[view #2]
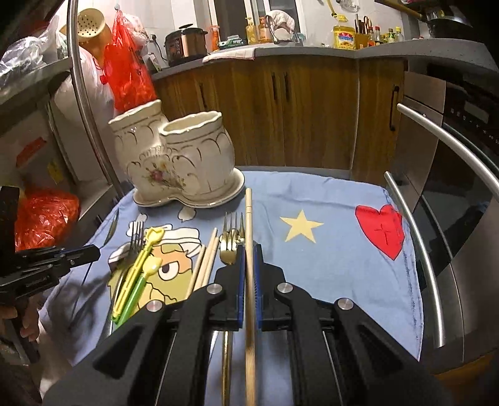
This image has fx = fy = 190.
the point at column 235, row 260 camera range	10.2 cm
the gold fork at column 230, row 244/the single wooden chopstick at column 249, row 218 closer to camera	the single wooden chopstick
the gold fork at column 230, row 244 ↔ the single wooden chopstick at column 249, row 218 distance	7.7 cm
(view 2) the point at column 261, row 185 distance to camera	28.1 cm
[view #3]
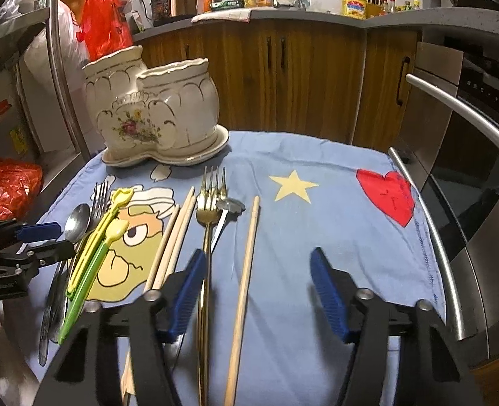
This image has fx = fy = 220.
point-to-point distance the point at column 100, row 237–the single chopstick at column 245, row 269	14.1 cm
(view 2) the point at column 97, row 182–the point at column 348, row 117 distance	116.6 cm
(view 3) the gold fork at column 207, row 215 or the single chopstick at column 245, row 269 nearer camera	the single chopstick
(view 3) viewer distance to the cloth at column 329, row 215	17.7 cm
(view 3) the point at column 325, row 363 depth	9.4 cm
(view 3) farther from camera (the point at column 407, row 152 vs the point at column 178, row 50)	the point at column 178, row 50
